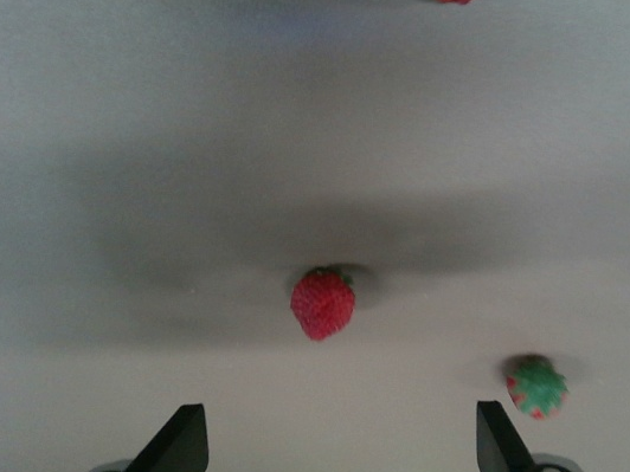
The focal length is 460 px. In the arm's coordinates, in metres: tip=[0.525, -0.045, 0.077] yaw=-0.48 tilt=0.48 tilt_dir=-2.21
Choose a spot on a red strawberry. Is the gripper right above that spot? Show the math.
Red strawberry: at (323, 295)
Spot straight below the gripper: (362, 264)
Gap right in the image ≈ -0.017 m
Gap up in the image ≈ -0.006 m
Image right, in the arm's axes = (cos(yaw), sin(yaw)) = (cos(-0.48), sin(-0.48)) = (0.887, -0.462)
Image up, in the arm's axes = (-sin(yaw), cos(yaw)) = (0.462, 0.887)
Move = gap right * image right + gap up * image up = -0.017 * (0.887, -0.462) + (-0.006) * (0.462, 0.887) = (-0.018, 0.003) m
Target = tip + move = (0.525, -0.045) + (-0.018, 0.003) = (0.507, -0.042) m
Length of the move = sqrt((-0.018)^2 + 0.003^2) = 0.018 m
Lined up (within 0.02 m)? 0.018 < 0.02, so yes
